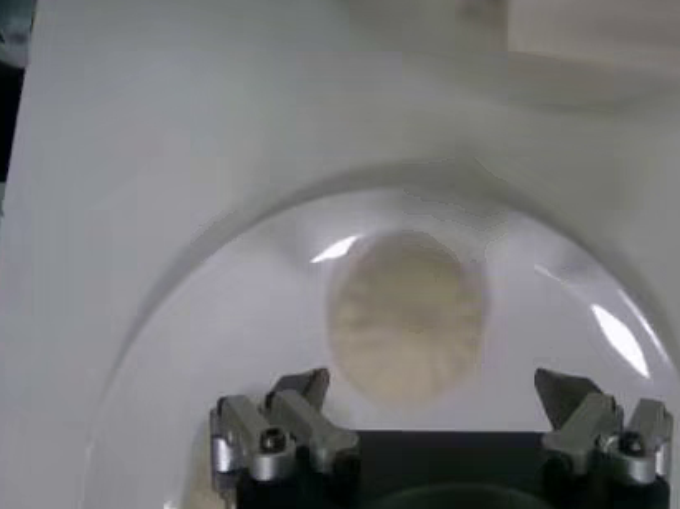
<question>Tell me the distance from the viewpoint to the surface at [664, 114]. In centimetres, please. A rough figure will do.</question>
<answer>31 cm</answer>
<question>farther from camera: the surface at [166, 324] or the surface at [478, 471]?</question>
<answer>the surface at [166, 324]</answer>
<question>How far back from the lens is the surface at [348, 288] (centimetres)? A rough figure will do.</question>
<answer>30 cm</answer>
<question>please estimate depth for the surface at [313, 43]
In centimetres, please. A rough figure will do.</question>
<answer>33 cm</answer>
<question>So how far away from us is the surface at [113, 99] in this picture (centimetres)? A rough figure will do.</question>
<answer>33 cm</answer>
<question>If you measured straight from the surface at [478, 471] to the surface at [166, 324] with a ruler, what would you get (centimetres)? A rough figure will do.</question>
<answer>19 cm</answer>
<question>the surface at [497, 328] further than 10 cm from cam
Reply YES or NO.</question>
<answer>YES</answer>
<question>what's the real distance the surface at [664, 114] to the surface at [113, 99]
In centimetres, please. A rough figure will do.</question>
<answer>33 cm</answer>
